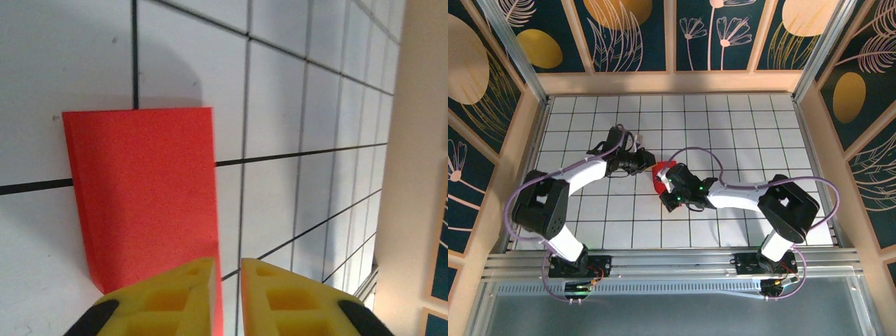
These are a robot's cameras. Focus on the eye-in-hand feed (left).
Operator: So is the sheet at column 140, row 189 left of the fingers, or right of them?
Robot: Left.
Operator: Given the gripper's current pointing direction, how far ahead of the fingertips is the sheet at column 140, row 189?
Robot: 6.5 centimeters.
